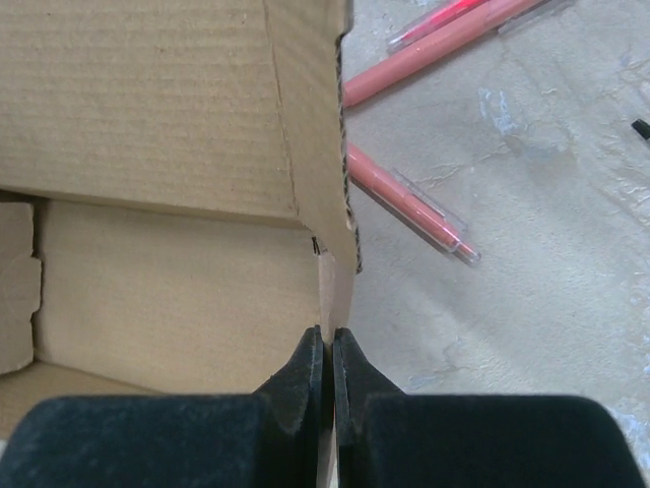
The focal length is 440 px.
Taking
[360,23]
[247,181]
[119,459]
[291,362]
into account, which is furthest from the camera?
[360,23]

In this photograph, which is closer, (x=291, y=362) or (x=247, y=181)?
(x=291, y=362)

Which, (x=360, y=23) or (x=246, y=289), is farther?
(x=360, y=23)

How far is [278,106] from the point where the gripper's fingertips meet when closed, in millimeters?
73

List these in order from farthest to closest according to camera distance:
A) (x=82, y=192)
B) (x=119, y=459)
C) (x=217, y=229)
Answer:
(x=217, y=229)
(x=82, y=192)
(x=119, y=459)

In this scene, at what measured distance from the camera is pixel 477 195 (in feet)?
0.668

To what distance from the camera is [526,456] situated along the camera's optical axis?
0.102 feet

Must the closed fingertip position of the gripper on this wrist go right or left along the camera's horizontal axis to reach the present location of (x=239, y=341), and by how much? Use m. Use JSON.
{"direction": "left", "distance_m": 0.039}

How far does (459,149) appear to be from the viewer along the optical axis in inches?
8.08

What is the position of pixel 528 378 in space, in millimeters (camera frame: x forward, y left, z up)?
(198, -94, -62)

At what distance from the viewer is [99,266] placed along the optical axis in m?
0.210

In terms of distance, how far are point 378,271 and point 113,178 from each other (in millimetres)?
120

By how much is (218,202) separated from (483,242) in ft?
0.409

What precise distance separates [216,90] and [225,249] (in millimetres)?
81

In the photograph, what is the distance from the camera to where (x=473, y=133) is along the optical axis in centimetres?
20.4

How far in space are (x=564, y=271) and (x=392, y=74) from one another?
0.393 feet

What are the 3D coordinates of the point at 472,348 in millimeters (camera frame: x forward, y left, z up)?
(203, -69, -49)

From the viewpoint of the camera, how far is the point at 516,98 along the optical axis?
20.1 cm

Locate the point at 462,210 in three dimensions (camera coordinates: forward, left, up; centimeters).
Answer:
(20.5, -6.4, 1.5)

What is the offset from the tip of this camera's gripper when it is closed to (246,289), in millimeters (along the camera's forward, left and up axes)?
(40, 35, 9)

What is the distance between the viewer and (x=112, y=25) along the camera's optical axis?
12.1cm

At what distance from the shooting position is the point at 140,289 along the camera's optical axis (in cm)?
20.4

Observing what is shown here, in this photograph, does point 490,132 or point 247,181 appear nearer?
point 247,181

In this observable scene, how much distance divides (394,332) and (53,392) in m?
0.164

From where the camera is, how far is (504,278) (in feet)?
0.660

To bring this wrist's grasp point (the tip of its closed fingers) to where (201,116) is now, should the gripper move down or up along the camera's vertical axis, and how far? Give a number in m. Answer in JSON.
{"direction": "up", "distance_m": 0.064}

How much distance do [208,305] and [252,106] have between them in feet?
0.338
